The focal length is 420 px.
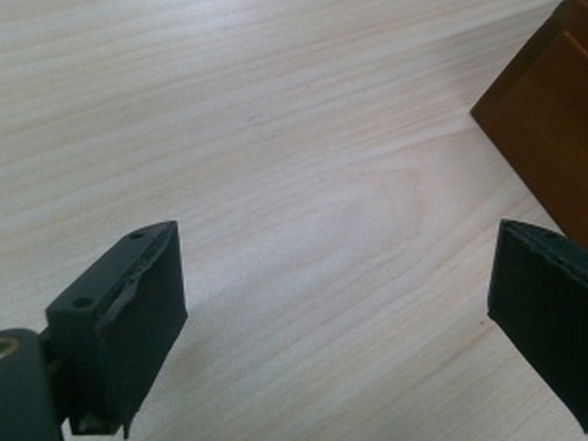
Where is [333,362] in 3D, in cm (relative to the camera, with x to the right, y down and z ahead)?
(1.3, 4.5, 13.2)

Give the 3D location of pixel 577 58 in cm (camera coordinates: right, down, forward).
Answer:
(9.3, -5.3, 13.5)

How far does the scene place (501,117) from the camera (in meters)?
0.17

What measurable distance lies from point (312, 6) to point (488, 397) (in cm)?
17.6

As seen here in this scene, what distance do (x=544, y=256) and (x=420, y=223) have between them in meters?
0.08

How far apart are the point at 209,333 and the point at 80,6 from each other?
0.477ft

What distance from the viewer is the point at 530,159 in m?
0.17

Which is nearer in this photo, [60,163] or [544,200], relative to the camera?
[60,163]

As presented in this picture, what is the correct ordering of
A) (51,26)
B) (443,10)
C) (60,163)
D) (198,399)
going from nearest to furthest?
(198,399)
(60,163)
(51,26)
(443,10)

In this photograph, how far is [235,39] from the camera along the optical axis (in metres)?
0.18

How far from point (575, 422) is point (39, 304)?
174mm

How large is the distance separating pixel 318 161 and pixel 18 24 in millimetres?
131

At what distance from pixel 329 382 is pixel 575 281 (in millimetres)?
79

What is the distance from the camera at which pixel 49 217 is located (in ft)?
0.45

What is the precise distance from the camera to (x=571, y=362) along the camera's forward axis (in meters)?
0.07

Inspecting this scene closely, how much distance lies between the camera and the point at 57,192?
14.0cm

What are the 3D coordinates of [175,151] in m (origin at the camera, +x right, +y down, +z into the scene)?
(-0.043, -0.025, 0.153)

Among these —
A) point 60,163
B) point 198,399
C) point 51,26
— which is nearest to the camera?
point 198,399

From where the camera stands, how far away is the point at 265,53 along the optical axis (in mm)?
178

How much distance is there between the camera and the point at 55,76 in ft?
0.52

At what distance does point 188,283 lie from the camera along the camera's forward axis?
13.3 centimetres

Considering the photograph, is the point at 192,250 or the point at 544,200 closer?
the point at 192,250

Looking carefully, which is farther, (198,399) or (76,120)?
(76,120)
